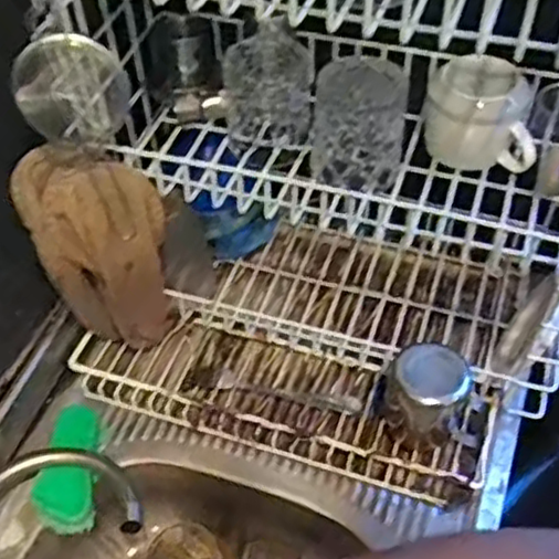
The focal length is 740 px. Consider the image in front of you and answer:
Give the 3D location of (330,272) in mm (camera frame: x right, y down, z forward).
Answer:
(60, -6, 890)

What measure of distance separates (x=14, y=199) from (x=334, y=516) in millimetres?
430

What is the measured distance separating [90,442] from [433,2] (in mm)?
531

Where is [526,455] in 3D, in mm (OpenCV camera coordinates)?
(359, 259, 1074)

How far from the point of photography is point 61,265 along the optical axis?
2.373ft

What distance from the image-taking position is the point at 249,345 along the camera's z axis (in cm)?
82.8

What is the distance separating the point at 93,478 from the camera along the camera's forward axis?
0.722m

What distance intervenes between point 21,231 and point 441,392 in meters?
0.421

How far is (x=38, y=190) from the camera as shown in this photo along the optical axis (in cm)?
67.0

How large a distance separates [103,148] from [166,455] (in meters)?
0.316

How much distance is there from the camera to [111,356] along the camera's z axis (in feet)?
2.699

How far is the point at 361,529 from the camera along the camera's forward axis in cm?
71.4

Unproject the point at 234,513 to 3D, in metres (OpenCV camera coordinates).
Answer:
(-0.050, 0.261, 0.808)

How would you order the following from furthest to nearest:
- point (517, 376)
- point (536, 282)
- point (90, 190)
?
point (536, 282) > point (517, 376) > point (90, 190)

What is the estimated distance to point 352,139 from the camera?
0.665 m

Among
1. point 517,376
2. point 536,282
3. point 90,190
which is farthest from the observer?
point 536,282

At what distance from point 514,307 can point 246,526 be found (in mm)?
393

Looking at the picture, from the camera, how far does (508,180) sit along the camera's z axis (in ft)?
2.304

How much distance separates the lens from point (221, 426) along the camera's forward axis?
0.764 meters

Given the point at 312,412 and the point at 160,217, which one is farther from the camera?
the point at 312,412

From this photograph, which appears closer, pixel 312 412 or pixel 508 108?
pixel 508 108

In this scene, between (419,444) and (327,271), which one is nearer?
(419,444)

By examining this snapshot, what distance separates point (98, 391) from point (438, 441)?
36.2 cm
